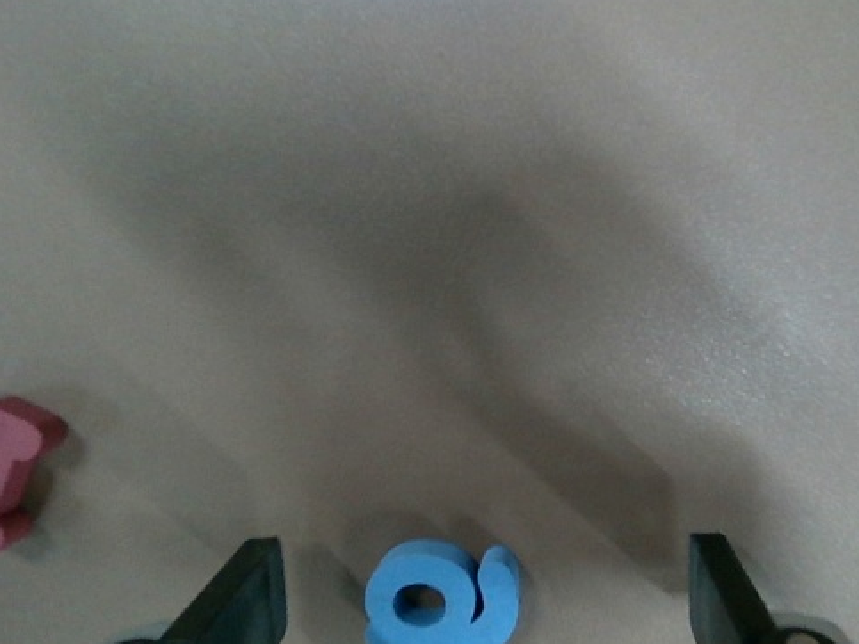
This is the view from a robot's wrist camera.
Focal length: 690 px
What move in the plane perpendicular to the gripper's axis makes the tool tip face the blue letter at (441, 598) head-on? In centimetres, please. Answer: 1.0 left, then 0.6 down
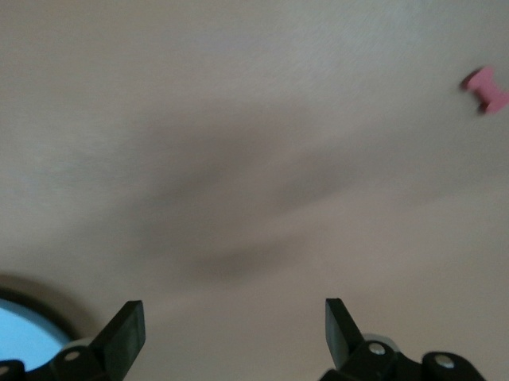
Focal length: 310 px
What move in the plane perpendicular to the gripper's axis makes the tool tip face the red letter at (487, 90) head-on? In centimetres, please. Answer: 18.1 right, then 12.6 up
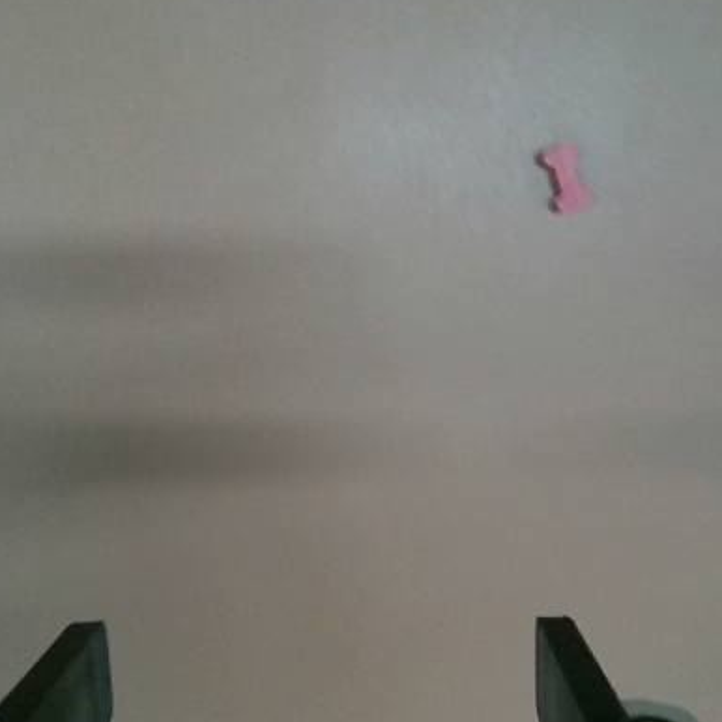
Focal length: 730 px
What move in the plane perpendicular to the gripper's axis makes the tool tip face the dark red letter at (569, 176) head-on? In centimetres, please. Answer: 10.6 right, then 12.8 up
